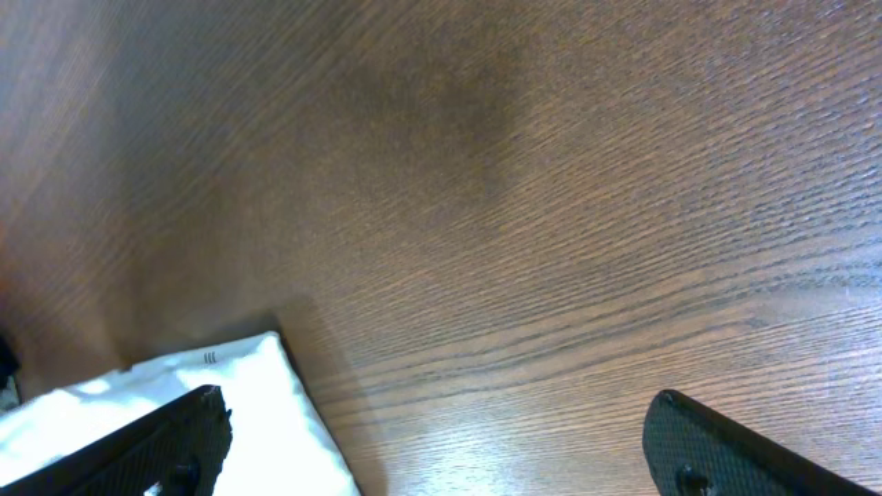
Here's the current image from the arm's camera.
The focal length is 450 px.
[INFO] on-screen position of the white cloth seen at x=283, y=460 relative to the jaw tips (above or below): below
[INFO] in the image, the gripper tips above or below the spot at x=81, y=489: above
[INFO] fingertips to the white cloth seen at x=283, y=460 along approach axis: 0.142 m
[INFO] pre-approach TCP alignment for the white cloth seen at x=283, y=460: left: 0.106 m, down: 0.187 m
